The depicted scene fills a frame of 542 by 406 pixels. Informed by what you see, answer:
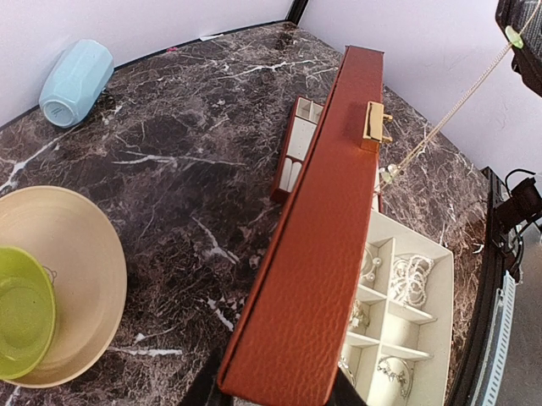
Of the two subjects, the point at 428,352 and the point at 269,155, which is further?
the point at 269,155

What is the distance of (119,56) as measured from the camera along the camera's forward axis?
1.368 ft

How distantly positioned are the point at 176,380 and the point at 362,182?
0.237 m

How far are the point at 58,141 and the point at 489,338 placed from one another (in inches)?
27.96

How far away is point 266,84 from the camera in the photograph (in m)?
0.494

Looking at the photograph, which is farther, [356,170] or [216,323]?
[216,323]

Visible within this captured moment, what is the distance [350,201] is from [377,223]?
25.5 cm

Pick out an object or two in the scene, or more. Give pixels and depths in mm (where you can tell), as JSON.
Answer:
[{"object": "thin bead strand", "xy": [449, 114]}, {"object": "clasp", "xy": [373, 127], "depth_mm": 114}]

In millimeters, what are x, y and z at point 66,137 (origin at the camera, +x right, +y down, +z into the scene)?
(-259, -88, 315)

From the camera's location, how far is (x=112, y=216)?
0.936 feet

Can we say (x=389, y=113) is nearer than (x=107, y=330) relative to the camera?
No

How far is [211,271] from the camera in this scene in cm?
29.0

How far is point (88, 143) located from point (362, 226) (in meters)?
0.356

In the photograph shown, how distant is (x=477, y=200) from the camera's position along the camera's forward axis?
0.537 meters

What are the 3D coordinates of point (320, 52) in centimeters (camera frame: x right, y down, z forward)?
(14.0, -37.5, 64.6)

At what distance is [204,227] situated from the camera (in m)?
0.315

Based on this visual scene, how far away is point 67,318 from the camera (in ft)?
0.696

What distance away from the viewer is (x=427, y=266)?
1.147ft
